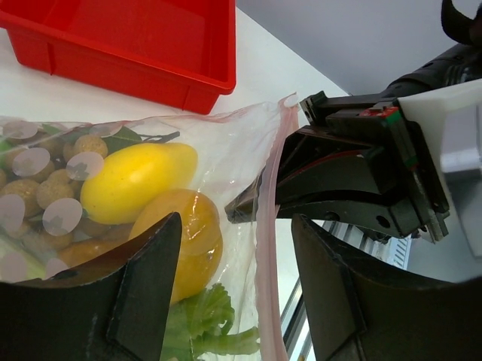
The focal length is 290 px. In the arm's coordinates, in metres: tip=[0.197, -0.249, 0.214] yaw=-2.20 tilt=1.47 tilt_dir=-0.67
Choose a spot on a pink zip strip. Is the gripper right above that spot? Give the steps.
Pink zip strip: pixel (266, 248)
Where the gripper would land: (205, 258)
Error right in the image: about 0.025 m
Error up in the image: about -0.004 m
Image right, in the arm's axes = (cos(yaw), sin(yaw)) = (cos(-2.20), sin(-2.20)) = (-0.589, -0.808)
Image up, in the arm's axes = (-sin(yaw), cos(yaw)) = (0.808, -0.589)
Move = error right * image right + error up * image up = 0.025 * (-0.589, -0.808) + (-0.004) * (0.808, -0.589) = (-0.018, -0.018) m
New position = tip + move = (0.197, -0.249) + (-0.018, -0.018) = (0.179, -0.267) m
Length of the move = sqrt((-0.018)^2 + (-0.018)^2) = 0.025 m
Lined up (within 0.02 m)? 0.025 >= 0.02, so no
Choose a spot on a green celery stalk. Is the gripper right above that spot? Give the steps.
Green celery stalk: pixel (203, 327)
Where the gripper would land: (205, 258)
Error right in the image: about 0.004 m
Error up in the image: about -0.041 m
Image right, in the arm's axes = (cos(yaw), sin(yaw)) = (cos(-2.20), sin(-2.20)) = (-0.589, -0.808)
Image up, in the arm's axes = (-sin(yaw), cos(yaw)) = (0.808, -0.589)
Move = error right * image right + error up * image up = 0.004 * (-0.589, -0.808) + (-0.041) * (0.808, -0.589) = (-0.035, 0.021) m
New position = tip + move = (0.197, -0.249) + (-0.035, 0.021) = (0.162, -0.228) m
Length of the move = sqrt((-0.035)^2 + 0.021^2) = 0.041 m
Lined up (within 0.02 m)? 0.041 >= 0.02, so no
